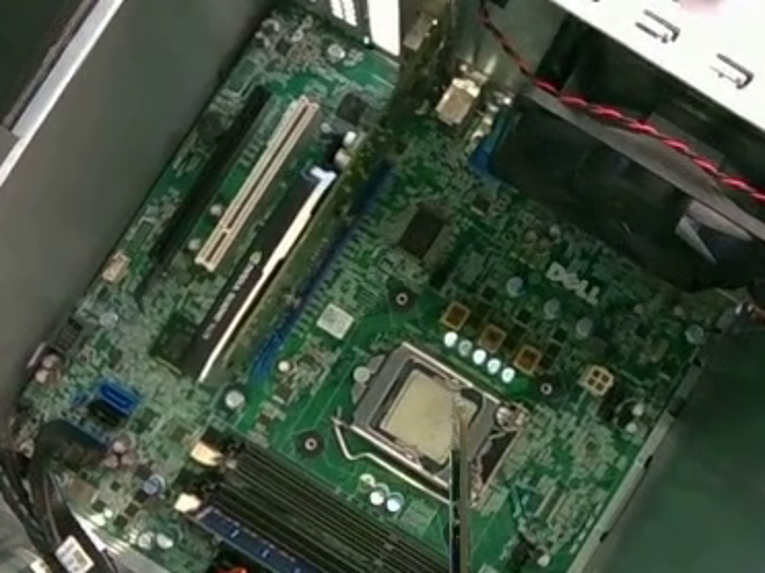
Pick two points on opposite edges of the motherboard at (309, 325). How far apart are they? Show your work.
Real size ≈ 24.6 cm
Edges: (140, 211), (603, 524)
Size in pixels = √((603 − 140)² + (524 − 211)²) = 559 px
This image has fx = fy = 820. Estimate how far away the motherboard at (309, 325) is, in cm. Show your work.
Depth = focal length × real size ÷ size in pixels = 820 × 24.6 ÷ 559 = 36.1 cm
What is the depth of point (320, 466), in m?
0.357
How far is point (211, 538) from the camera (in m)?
0.348
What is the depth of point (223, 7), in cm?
32.9
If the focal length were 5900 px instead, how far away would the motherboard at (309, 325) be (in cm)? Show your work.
Depth = focal length × real size ÷ size in pixels = 5900 × 24.6 ÷ 559 = 259.6 cm
